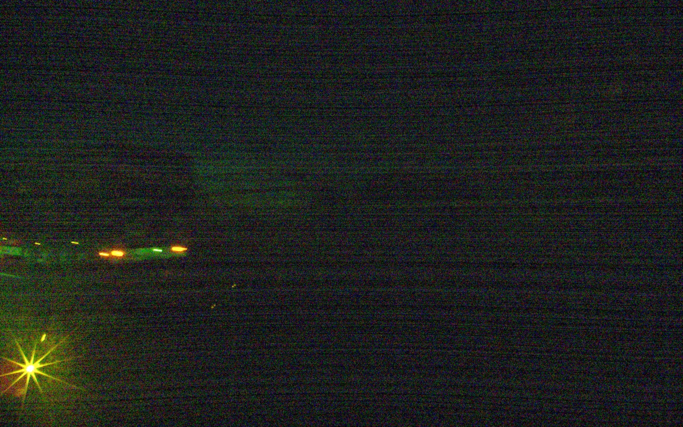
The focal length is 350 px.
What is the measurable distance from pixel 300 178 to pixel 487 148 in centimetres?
814

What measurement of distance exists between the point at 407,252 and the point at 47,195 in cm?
1248

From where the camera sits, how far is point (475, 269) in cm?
1111

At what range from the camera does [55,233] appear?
11555 mm

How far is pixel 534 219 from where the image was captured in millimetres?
11272

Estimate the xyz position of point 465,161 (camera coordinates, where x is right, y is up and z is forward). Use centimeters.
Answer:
(440, 202, 1240)

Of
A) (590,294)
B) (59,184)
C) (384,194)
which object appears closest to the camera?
(590,294)

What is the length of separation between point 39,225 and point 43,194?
1.09m

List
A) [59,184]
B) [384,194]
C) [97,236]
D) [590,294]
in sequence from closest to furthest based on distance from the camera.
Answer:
[590,294] → [97,236] → [59,184] → [384,194]

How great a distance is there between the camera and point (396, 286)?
8.35 meters

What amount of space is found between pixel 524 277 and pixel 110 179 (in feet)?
39.5

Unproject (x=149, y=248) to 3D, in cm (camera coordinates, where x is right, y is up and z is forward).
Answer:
(-555, -79, 1008)

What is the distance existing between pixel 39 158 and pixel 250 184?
8.20m

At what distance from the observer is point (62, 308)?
6272mm

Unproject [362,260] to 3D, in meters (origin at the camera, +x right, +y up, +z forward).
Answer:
(0.79, -1.52, 13.55)

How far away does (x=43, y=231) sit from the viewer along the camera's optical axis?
12.1m

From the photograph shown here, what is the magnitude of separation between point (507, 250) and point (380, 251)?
4.26m

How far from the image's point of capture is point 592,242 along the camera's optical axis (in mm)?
9674

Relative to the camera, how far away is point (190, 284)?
28.8 feet

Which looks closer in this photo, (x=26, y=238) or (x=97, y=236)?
(x=97, y=236)

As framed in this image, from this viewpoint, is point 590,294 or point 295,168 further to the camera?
point 295,168

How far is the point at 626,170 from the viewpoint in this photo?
11524 millimetres

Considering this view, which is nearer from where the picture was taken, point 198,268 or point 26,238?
point 198,268
